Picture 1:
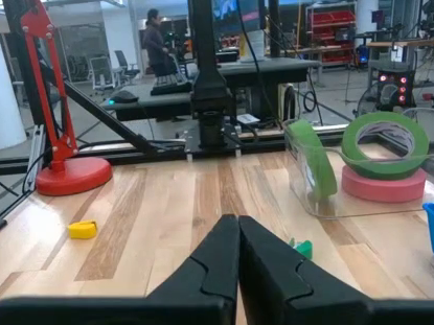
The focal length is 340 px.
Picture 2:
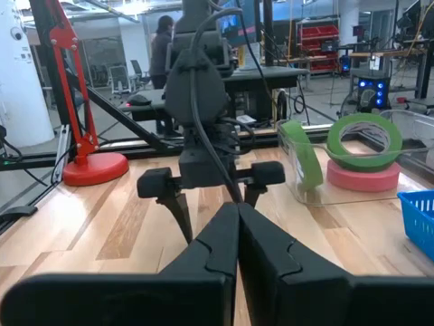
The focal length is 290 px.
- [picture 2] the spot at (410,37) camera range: 142.9 inches
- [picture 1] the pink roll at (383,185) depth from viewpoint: 19.5 inches
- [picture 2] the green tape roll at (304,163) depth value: 18.2 inches
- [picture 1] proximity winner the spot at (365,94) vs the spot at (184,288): The spot at (184,288)
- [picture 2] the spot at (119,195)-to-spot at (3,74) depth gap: 98.8 inches
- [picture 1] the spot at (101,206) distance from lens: 22.2 inches
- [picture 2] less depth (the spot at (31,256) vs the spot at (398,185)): The spot at (31,256)
